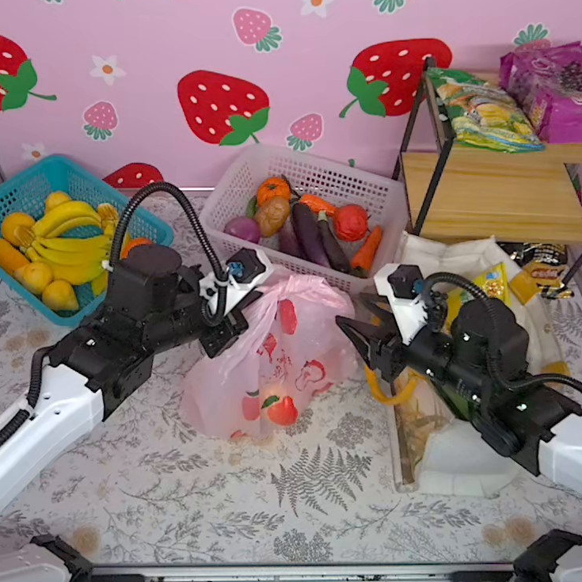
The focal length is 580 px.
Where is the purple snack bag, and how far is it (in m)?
(571, 93), 0.801 m
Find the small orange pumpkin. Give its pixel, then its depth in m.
(272, 187), 1.177 m
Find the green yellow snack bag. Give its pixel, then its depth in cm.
(488, 116), 80.2 cm
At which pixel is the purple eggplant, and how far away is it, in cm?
(308, 239), 111.3 cm
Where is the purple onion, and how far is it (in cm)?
(245, 227), 111.6 cm
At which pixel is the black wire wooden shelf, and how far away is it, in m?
(569, 192), 1.014 m
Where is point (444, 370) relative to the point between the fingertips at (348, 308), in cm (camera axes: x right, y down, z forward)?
9.5, 6.1, -10.1
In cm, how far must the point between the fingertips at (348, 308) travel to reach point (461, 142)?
27.3
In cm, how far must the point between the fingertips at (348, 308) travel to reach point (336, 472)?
27.5
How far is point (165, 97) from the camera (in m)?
1.111
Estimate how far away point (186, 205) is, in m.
0.608
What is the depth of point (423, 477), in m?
0.835
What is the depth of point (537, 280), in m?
0.985
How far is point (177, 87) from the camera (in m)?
1.094
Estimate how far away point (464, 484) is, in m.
0.845
